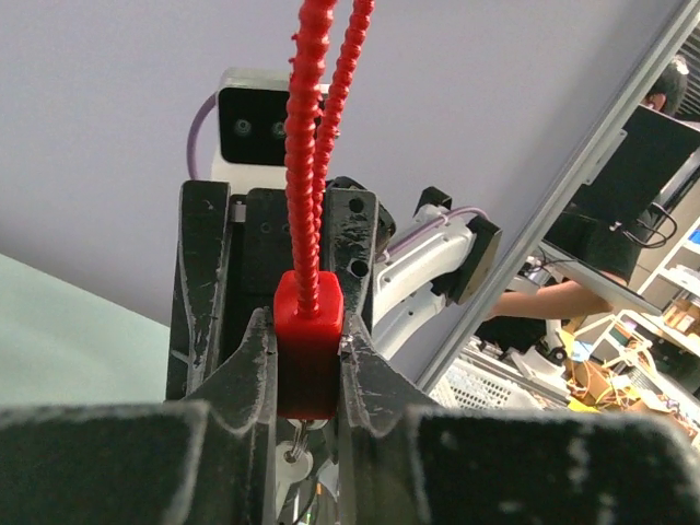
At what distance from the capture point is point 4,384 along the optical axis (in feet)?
1.701

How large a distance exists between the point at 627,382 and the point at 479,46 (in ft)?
12.296

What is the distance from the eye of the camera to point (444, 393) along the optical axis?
0.885 meters

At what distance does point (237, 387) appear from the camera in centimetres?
8.5

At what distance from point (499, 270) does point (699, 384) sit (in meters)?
3.916

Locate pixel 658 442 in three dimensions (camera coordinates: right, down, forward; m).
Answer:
(0.022, 0.013, 0.035)

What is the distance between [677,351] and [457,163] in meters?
4.151

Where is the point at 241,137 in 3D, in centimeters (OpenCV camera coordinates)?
(-5.4, -6.2, 23.0)

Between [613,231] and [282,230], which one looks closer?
[282,230]

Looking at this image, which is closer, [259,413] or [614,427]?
[614,427]

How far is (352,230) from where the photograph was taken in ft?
0.696

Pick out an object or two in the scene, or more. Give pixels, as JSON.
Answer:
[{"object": "cable", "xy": [301, 132]}]

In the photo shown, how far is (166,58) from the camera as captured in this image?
2.224ft

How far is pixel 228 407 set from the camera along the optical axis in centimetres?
7.7

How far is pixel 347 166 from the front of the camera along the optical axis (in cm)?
74.8

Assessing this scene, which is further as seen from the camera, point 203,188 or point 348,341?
point 203,188

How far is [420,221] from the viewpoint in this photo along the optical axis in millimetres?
484

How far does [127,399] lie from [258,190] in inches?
19.71
